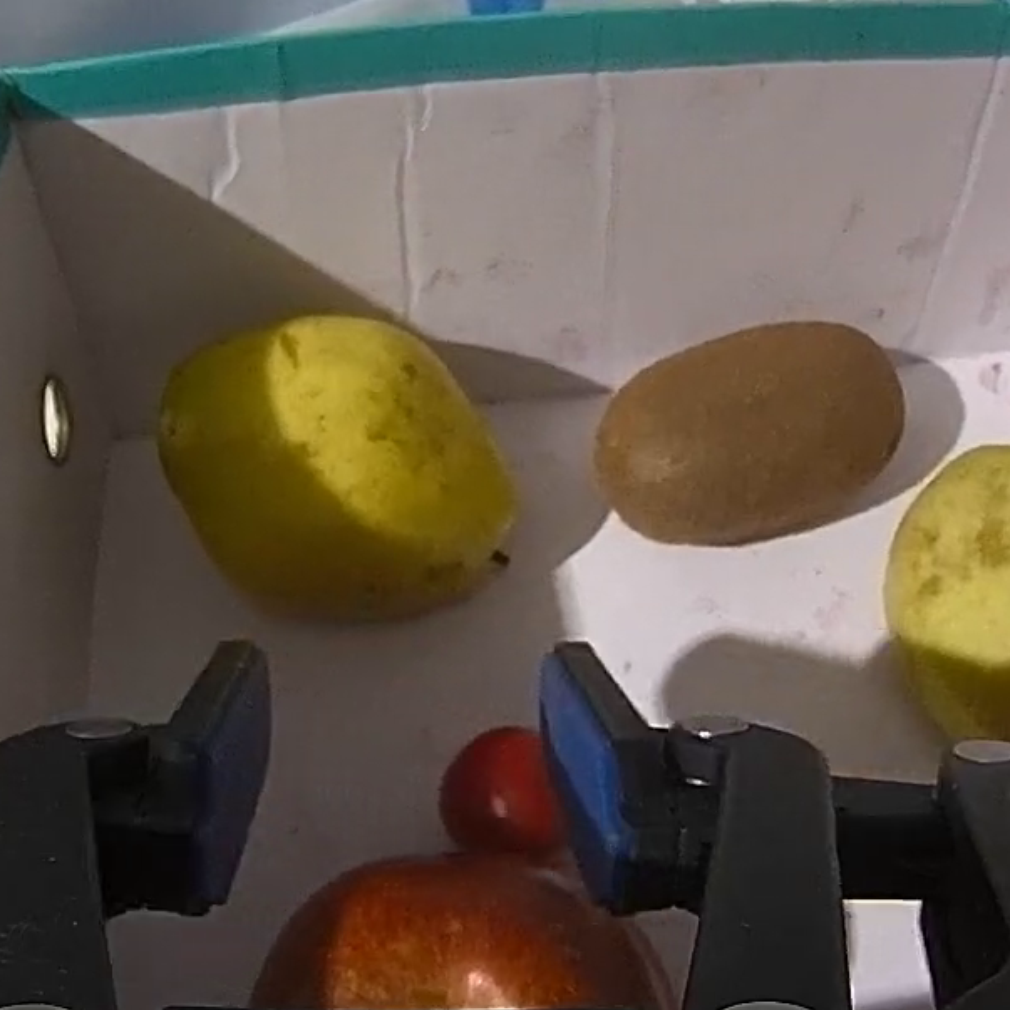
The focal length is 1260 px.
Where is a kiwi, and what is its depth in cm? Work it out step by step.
Location: (747, 432)
Opposite edges: (724, 335), (775, 538)
Size in the image = √((775 − 724)² + (538 − 335)²) = 209 px
Physical size ≈ 4.6 cm
Distance = focal length × physical size ÷ size in the image = 1260 × 4.6 ÷ 209 = 27.7 cm
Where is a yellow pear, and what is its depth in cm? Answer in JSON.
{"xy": [337, 488], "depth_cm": 23.2}
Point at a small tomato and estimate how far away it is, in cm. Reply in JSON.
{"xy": [499, 793], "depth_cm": 21.5}
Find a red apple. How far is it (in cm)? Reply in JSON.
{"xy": [463, 940], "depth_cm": 16.4}
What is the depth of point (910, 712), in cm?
24.3
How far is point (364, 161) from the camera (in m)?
0.246
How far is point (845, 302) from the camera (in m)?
0.289
